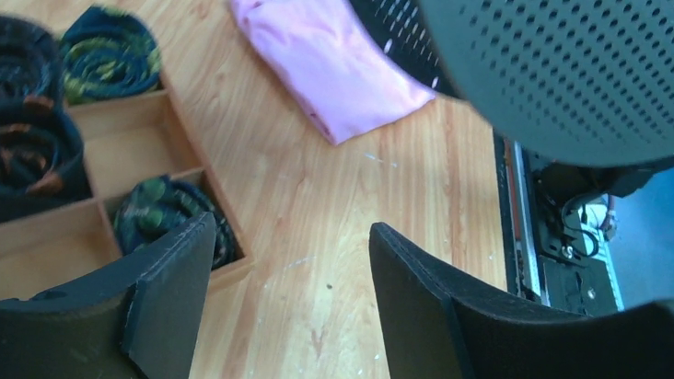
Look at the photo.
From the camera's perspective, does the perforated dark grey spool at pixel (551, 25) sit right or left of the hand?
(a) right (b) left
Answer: (a)
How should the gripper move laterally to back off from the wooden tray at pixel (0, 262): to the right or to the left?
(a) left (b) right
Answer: (b)
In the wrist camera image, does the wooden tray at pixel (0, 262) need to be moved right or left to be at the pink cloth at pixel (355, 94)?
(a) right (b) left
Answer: (a)
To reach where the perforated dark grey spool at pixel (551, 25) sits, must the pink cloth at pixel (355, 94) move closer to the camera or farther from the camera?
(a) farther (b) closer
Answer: (b)
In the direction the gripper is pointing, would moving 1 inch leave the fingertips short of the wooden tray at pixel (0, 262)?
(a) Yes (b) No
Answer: (a)
